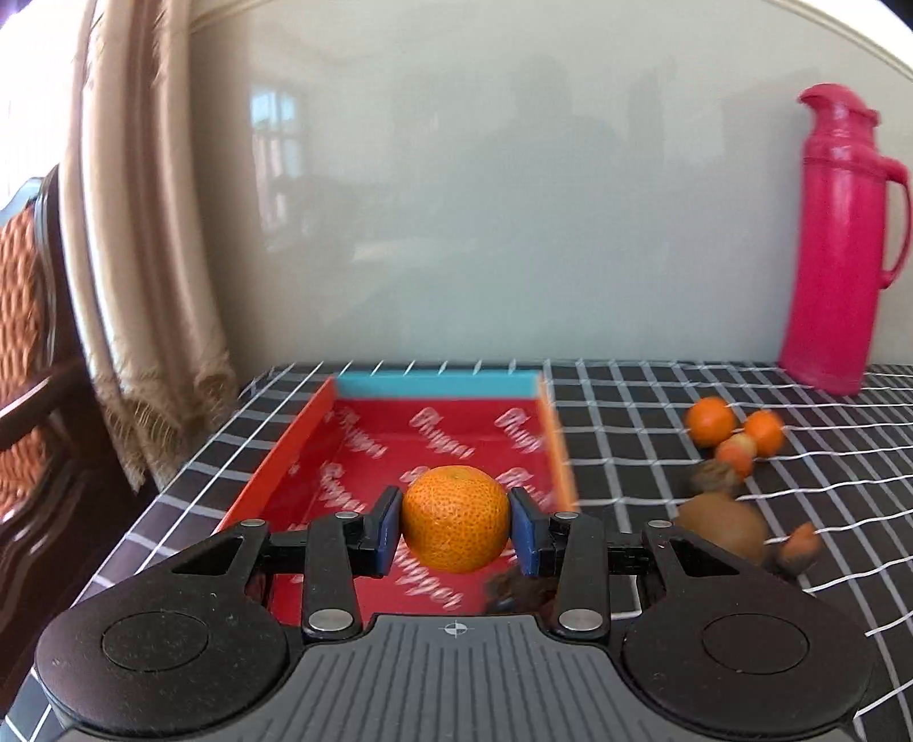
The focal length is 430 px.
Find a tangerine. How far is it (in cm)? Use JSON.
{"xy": [455, 519], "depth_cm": 12.3}
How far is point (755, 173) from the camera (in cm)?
38.8
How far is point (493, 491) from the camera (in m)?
0.132
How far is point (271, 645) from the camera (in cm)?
5.1
